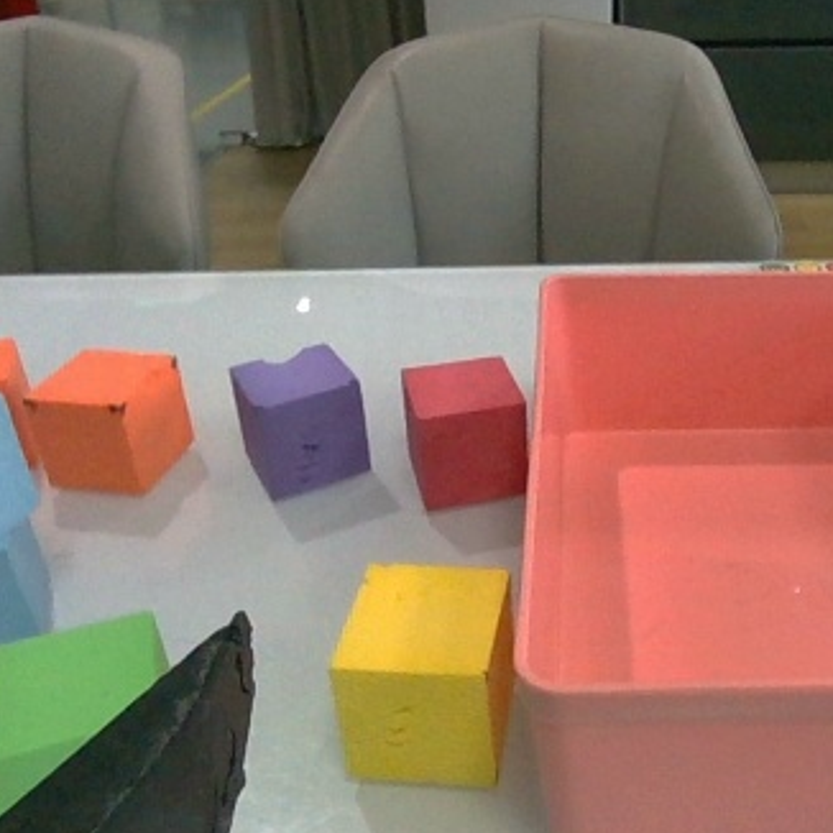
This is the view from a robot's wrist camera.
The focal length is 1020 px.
As shown by the wrist cam, the gripper reaches the yellow cube at (422, 673) in aim by moving down.
Aligning the TCP with the yellow cube at (422, 673) requires a shift to the left.
Moving straight along its axis, the tool tip reaches the level of the yellow cube at (422, 673) after 20 centimetres.
